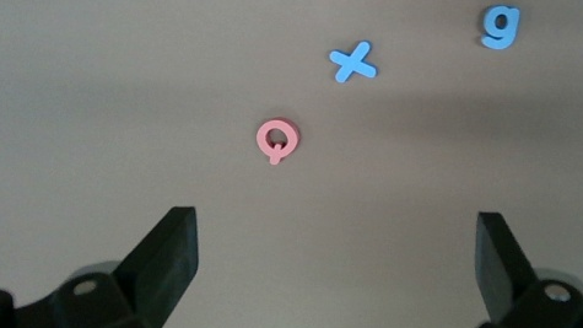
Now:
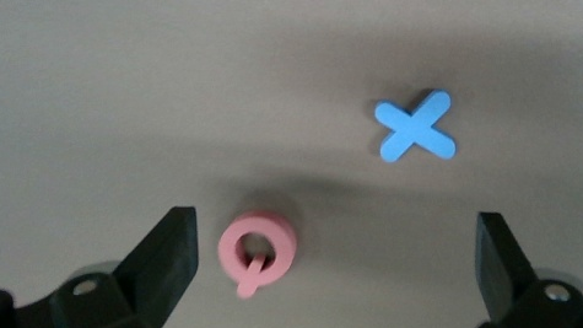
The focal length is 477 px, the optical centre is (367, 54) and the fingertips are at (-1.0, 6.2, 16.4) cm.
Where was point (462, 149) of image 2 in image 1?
[381, 71]
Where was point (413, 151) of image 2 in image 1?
[354, 76]
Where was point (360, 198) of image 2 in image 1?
[329, 104]
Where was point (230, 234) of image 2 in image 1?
[261, 130]
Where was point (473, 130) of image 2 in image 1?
[386, 61]
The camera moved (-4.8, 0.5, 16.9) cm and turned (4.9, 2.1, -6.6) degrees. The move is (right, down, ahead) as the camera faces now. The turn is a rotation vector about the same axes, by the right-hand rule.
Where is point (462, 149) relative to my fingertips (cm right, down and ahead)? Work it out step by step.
Same point in image 1: (381, 71)
Lens distortion: small
With the camera's turn undone = (381, 71) rotated by (-4.9, -2.1, 6.6) degrees = (359, 112)
Shift in x = 359 - 462 = -103 px
Pixels from centre = 359 - 367 = -8 px
Depth = (focal length * move right - pixels from centre * move ahead) / shift = (477 * (-4.8) - (-8) * 16.9) / (-103) = (-2289.6 - (-135.2)) / (-103) = -2154.4 / (-103) = 20.9 cm
Right of the camera = (x - centre x) * depth / focal length = (462 - 367) * 20.9 / 477 = 4.2 cm
Down from the camera = (y - centre y) * depth / focal length = (149 - 54) * 20.9 / 477 = 4.2 cm
From the fingertips = (right, down, depth) - fingertips = (4.2, 4.2, 20.9) - (-1.0, 6.2, 16.4) = (5.2, -2.0, 4.5) cm
Between the fingers? no
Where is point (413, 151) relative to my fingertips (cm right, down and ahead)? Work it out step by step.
Same point in image 1: (354, 76)
Lens distortion: small
With the camera's turn undone = (354, 76) rotated by (-4.9, -2.1, 6.6) degrees = (332, 114)
Shift in x = 332 - 413 = -81 px
Pixels from centre = 332 - 367 = -35 px
Depth = (focal length * move right - pixels from centre * move ahead) / shift = (477 * (-4.8) - (-35) * 16.9) / (-81) = (-2289.6 - (-591.5)) / (-81) = -1698.1 / (-81) = 21.0 cm
Right of the camera = (x - centre x) * depth / focal length = (413 - 367) * 21.0 / 477 = 2.0 cm
Down from the camera = (y - centre y) * depth / focal length = (151 - 54) * 21.0 / 477 = 4.3 cm
From the fingertips = (right, down, depth) - fingertips = (2.0, 4.3, 21.0) - (-1.0, 6.2, 16.4) = (3.0, -1.9, 4.6) cm
Between the fingers? no
